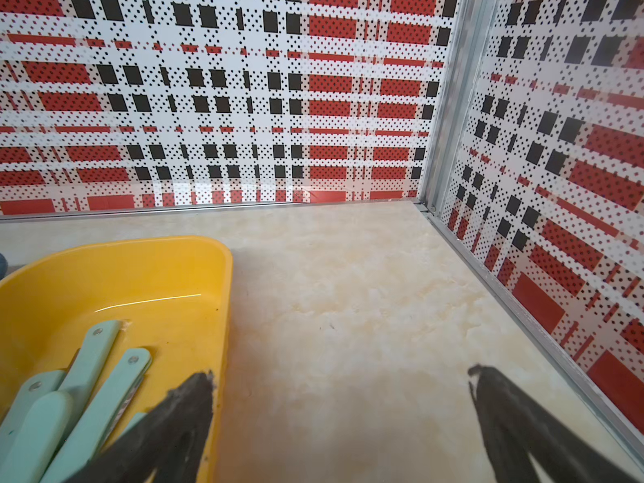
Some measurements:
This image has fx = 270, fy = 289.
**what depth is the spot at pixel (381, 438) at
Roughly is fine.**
201 mm

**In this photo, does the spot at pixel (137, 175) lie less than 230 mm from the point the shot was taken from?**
no

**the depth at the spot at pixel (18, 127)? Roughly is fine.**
409 mm

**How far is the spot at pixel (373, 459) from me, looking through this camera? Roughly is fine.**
190 mm

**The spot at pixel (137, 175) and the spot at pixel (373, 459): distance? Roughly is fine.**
504 mm

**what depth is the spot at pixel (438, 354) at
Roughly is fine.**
257 mm

